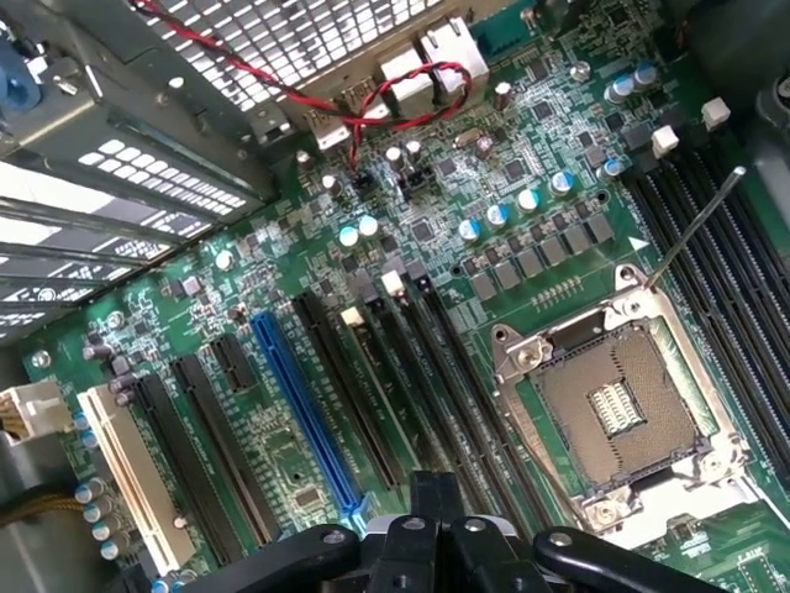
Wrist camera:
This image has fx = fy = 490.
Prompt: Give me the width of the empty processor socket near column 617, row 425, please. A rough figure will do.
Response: ~49 millimetres

